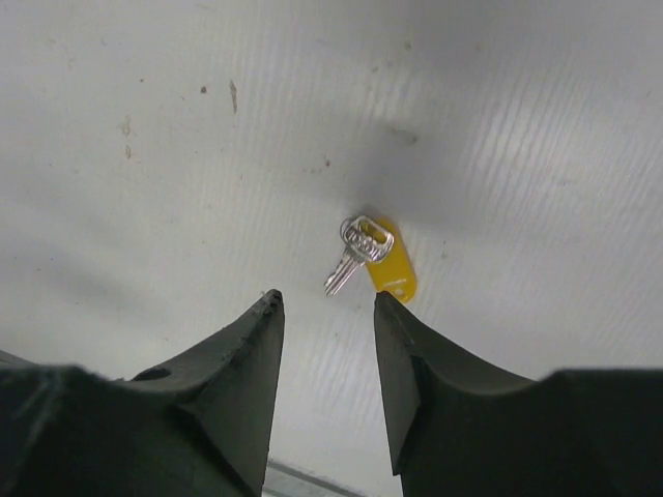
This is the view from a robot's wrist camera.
**Figure out whether the tiny yellow-headed metal key near x=392, y=274 lies left or right of the hand.
A: right B: left**
A

**Is the gripper going to be short of the tiny yellow-headed metal key near x=392, y=274 even after moving 9 centimetres in the direction it points?
A: No B: Yes**
A

